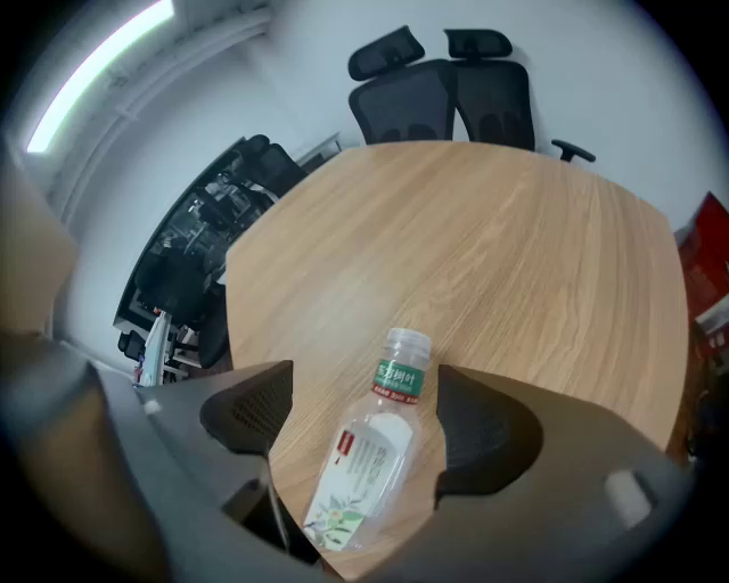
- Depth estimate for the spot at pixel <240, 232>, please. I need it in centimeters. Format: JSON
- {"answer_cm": 203.3}
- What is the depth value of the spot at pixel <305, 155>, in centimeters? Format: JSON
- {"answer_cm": 133.3}
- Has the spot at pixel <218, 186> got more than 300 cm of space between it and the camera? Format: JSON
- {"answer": false}
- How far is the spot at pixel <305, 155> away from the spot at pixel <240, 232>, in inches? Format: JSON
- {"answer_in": 57.1}
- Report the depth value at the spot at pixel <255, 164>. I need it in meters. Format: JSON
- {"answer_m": 0.918}
